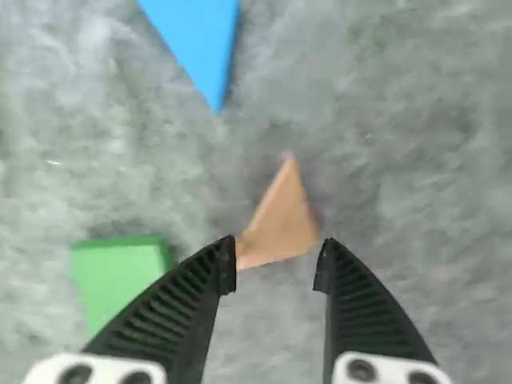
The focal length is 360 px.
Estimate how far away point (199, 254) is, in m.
0.112
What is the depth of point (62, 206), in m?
0.133
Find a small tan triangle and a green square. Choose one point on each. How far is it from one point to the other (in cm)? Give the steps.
Small tan triangle: pixel (280, 220), depth ≈ 12.2 cm
Green square: pixel (116, 273), depth ≈ 12.6 cm
Gap across the image ≈ 6.0 cm
Depth gap = 12.6 - 12.2 = 0.4 cm
Distance = sqrt(gap across the image^2 + depth gap^2) = sqrt(6.0^2 + 0.4^2) = 6.0 cm
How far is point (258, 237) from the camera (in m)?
0.121
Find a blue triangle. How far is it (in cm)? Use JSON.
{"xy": [201, 41], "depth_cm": 10.8}
